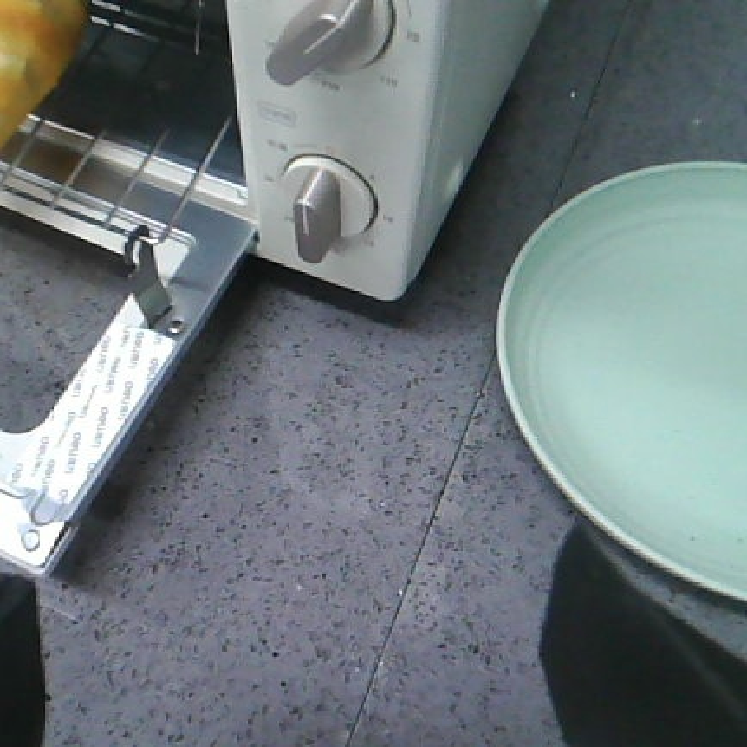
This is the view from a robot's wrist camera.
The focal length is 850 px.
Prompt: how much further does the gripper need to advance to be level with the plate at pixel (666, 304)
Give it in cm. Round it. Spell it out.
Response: twenty-six centimetres

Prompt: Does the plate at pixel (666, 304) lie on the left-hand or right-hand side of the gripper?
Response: right

